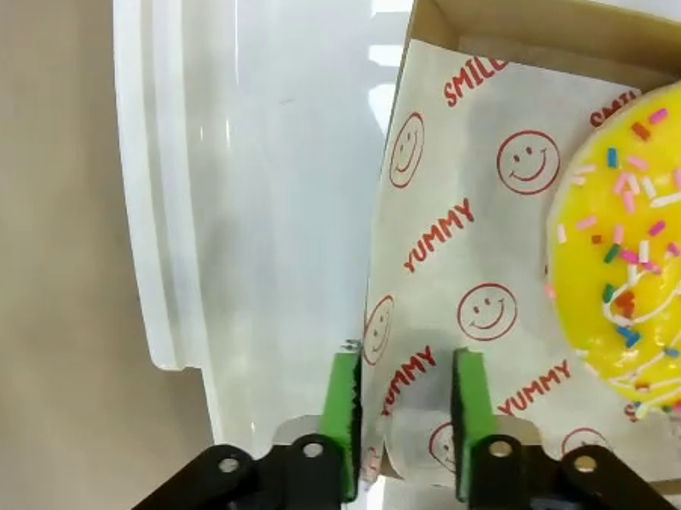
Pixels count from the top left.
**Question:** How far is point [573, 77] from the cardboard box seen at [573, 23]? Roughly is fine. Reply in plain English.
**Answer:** roughly 0.02 metres

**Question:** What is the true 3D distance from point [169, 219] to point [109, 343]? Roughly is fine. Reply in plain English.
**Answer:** Best guess: 0.08 metres.

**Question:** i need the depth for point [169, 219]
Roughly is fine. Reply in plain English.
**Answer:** Its depth is about 0.15 metres.

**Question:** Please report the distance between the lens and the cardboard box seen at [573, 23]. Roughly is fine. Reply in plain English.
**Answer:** The camera is 0.11 metres from the cardboard box seen at [573, 23].

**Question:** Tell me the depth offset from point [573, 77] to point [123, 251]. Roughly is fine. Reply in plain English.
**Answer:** Roughly 0.05 metres farther from the camera.

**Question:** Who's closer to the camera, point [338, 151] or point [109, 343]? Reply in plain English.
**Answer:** Should be point [338, 151].

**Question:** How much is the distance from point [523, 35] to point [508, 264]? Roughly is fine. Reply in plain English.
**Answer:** Straight line: 0.06 metres.

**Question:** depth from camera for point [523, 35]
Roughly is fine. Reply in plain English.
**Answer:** That's 0.12 metres.

